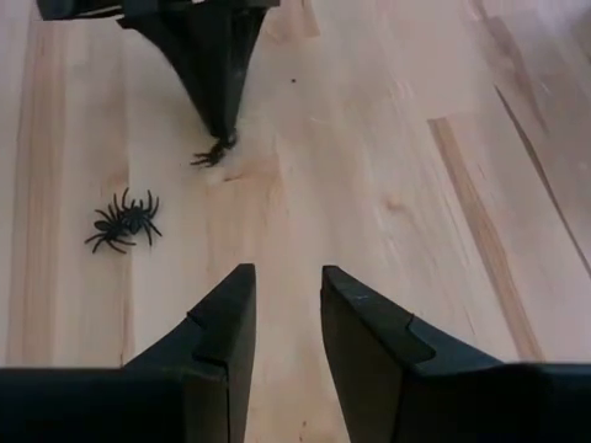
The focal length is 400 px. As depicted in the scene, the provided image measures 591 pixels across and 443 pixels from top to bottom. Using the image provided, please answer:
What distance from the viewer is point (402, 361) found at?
6.3 centimetres

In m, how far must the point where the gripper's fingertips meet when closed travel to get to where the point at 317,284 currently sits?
0.094

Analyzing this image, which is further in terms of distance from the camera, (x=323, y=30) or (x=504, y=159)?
(x=323, y=30)

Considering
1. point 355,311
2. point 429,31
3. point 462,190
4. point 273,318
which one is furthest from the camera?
point 429,31

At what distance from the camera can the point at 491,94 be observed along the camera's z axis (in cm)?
24.0

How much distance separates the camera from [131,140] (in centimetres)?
24.1

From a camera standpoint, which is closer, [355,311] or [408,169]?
[355,311]

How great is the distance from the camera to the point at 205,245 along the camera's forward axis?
21.3 cm

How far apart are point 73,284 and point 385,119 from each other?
198 millimetres

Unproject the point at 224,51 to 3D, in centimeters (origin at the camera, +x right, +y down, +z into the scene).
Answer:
(-3.6, -8.6, 20.0)

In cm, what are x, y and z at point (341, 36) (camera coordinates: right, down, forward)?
(2.9, -12.0, 26.3)

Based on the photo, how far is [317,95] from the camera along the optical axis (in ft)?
0.808

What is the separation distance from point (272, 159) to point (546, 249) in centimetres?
14.5

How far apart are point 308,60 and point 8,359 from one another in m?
0.243

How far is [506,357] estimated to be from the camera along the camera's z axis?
0.612 ft

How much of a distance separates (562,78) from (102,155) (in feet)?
0.896

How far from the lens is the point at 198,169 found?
23.1 centimetres

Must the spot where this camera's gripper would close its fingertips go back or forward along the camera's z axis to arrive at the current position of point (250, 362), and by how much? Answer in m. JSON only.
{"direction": "back", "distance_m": 0.019}

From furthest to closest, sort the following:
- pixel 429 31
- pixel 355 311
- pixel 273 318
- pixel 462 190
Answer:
1. pixel 429 31
2. pixel 462 190
3. pixel 273 318
4. pixel 355 311

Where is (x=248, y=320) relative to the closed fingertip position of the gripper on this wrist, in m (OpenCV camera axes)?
(-0.009, 0.001, -0.030)

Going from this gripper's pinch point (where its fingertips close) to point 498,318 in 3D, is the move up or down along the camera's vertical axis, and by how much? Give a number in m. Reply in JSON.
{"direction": "down", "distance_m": 0.026}

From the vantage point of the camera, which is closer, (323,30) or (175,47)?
(175,47)

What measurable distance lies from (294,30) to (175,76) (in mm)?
85

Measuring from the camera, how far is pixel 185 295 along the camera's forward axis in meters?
0.203

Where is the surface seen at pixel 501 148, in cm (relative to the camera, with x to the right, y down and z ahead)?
(11.0, -3.9, 22.6)

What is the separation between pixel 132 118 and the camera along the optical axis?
0.247m

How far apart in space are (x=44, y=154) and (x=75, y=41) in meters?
0.096
